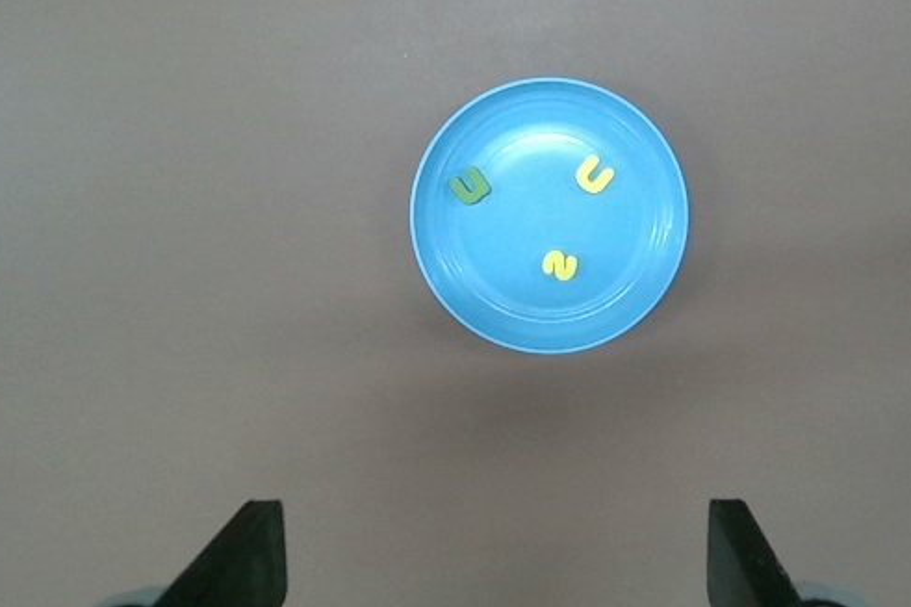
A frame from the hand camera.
### Would a 16 inches slot accommodate the blue plate widthwise?
yes

